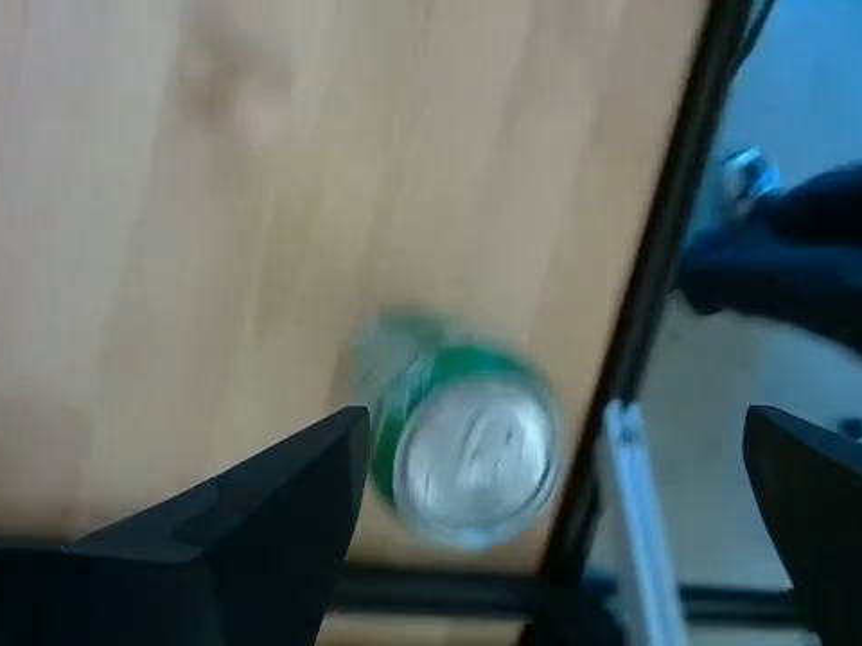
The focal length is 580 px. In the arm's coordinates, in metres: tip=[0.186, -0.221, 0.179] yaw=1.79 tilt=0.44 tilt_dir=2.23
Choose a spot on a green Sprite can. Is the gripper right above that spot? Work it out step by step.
Green Sprite can: pixel (458, 397)
Where the gripper would land: (366, 310)
Gap right in the picture ≈ 0.006 m
Gap up in the picture ≈ -0.014 m
Picture right, in the arm's axes = (cos(yaw), sin(yaw)) = (cos(1.79), sin(1.79)) = (-0.217, 0.976)
Picture up, in the arm's axes = (-sin(yaw), cos(yaw)) = (-0.976, -0.217)
Move = gap right × picture right + gap up × picture up = 0.006 × (-0.217, 0.976) + (-0.014) × (-0.976, -0.217) = (0.012, 0.009) m
Goal = tip + move = (0.186, -0.221) + (0.012, 0.009) = (0.198, -0.212) m
Distance to move = √(0.012² + 0.009²) = 0.015 m
Lined up (within 0.02 m)? 0.015 < 0.02, so yes
